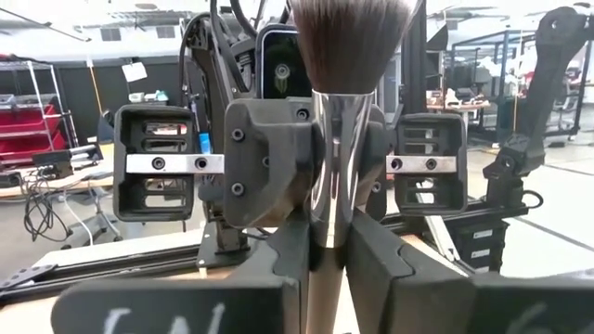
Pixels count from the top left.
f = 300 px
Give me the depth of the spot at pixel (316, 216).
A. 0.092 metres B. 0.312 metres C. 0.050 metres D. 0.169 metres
A
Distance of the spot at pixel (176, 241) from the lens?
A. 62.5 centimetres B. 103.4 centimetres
A
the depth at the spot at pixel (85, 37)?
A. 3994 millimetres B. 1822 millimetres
A
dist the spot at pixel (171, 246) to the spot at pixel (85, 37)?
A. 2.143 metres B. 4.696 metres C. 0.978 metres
B
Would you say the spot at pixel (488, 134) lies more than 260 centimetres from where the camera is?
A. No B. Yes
B
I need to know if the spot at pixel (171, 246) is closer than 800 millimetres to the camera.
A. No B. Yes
B
